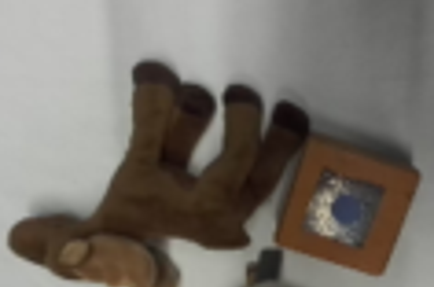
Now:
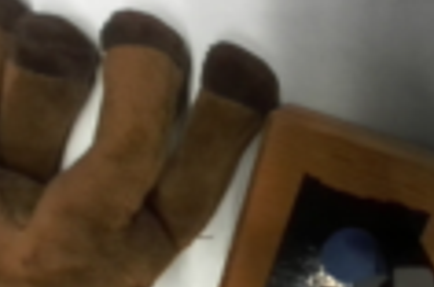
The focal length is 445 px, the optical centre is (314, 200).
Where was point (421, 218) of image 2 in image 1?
[381, 191]
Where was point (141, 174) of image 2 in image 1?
[246, 166]
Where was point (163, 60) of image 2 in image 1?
[254, 110]
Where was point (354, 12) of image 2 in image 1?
[349, 85]
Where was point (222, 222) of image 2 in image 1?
[278, 192]
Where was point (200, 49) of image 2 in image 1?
[269, 101]
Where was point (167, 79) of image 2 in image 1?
[256, 119]
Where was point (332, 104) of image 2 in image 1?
[337, 132]
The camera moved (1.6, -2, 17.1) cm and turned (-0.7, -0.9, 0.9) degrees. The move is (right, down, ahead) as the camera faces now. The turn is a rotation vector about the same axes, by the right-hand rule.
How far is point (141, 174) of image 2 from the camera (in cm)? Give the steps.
Same point in image 1: (246, 166)
Lens distortion: small
With the camera's turn undone = (246, 166) rotated by (0.7, 0.9, -0.9) degrees = (253, 162)
Disparity in x = 253 - 141 = 112 px
Pixels from centre = 253 - 314 = -61 px
Depth = (focal length * move right - pixels from centre * move ahead) / disparity = (445 * 1.6 - (-61) * 17.1) / 112 = (712 - (-1043.1)) / 112 = 1755.1 / 112 = 15.7 cm
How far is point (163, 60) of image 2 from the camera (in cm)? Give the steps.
Same point in image 1: (254, 110)
Lens distortion: small
With the camera's turn undone = (254, 110) rotated by (0.7, 0.9, -0.9) degrees = (260, 105)
Disparity in x = 260 - 163 = 97 px
Pixels from centre = 260 - 314 = -54 px
Depth = (focal length * move right - pixels from centre * move ahead) / disparity = (445 * 1.6 - (-54) * 17.1) / 97 = (712 - (-923.4)) / 97 = 1635.4 / 97 = 16.9 cm
